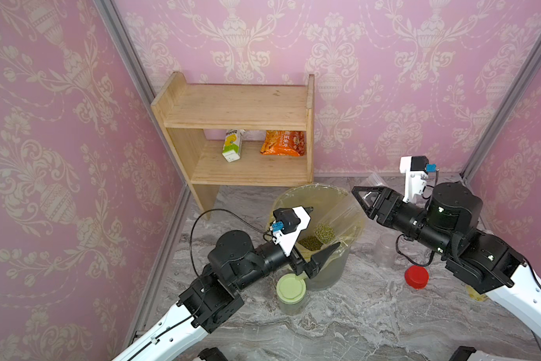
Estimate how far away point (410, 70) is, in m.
0.916
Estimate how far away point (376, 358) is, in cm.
79.3
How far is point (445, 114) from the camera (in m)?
1.035
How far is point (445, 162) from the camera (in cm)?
122.0
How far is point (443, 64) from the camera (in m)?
0.901
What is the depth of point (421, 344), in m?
0.818
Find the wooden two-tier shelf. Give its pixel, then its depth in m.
(222, 135), 0.990 m
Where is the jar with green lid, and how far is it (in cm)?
(290, 294), 77.6 cm
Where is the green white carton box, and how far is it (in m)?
(231, 147), 0.950 m
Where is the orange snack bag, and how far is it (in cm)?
(278, 142), 96.7 cm
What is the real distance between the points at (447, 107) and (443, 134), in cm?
11.9
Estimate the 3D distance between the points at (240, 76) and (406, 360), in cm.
97.3
